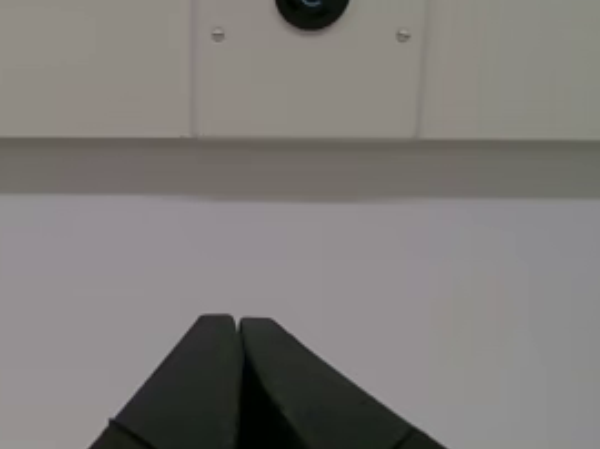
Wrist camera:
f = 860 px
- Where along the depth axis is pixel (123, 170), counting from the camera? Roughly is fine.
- 52 cm
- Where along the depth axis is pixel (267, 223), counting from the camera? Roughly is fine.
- 54 cm
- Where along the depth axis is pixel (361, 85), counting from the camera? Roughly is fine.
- 48 cm
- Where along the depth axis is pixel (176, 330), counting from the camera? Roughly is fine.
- 56 cm
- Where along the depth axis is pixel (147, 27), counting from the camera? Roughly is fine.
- 45 cm
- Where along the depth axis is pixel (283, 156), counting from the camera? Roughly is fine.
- 53 cm
